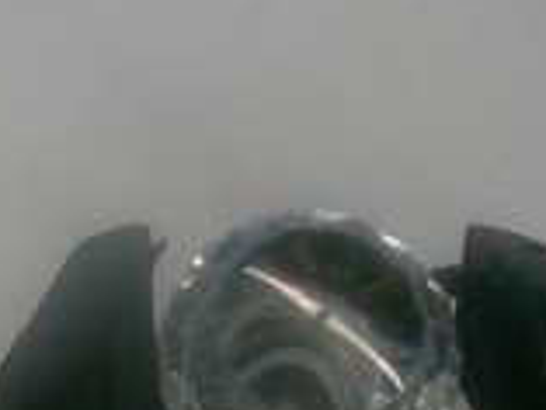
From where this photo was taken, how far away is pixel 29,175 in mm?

173 mm

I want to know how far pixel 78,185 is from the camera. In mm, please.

173 mm

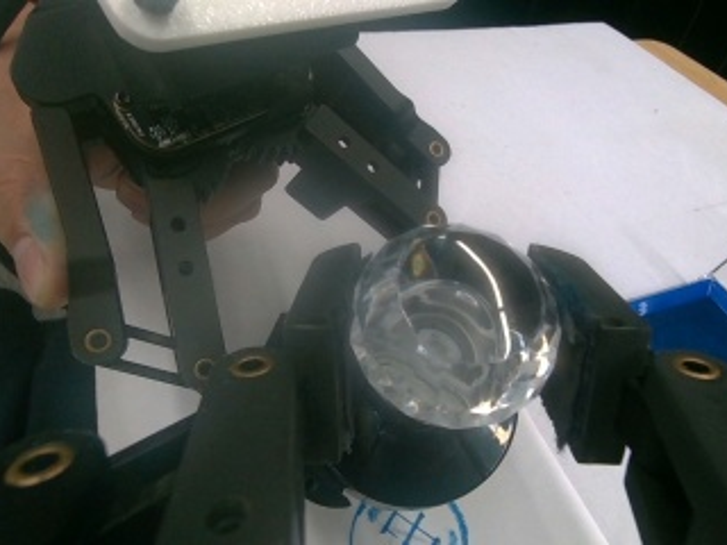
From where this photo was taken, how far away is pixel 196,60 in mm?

109 mm

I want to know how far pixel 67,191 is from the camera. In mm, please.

109 mm

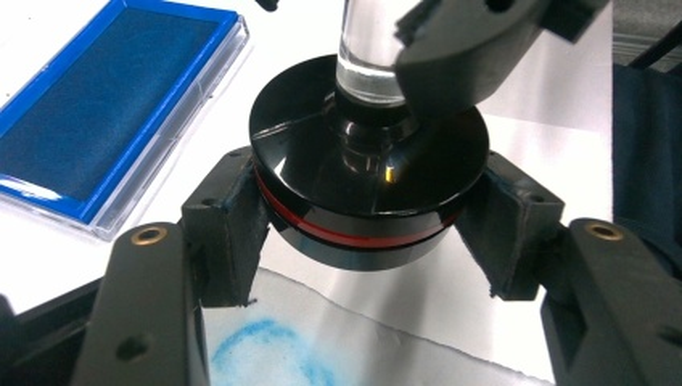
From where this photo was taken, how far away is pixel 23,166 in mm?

158 mm

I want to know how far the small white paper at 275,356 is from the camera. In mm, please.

125 mm

